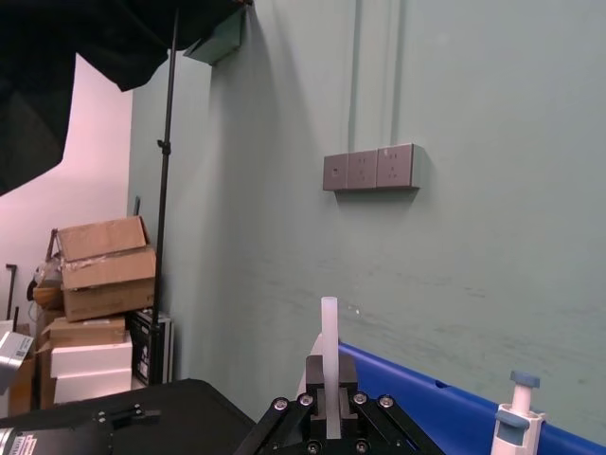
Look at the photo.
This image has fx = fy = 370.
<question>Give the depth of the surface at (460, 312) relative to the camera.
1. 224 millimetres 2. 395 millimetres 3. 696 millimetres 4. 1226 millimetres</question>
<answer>3</answer>
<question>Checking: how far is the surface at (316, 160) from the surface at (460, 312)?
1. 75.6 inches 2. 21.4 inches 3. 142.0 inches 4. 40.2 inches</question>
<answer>2</answer>
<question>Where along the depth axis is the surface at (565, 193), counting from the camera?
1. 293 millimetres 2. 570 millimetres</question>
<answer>2</answer>
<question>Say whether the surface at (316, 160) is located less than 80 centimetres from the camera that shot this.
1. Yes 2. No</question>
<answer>2</answer>
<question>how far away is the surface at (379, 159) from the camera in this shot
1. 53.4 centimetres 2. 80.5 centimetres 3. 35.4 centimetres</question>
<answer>2</answer>
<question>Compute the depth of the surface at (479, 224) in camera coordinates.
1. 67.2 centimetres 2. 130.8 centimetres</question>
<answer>1</answer>
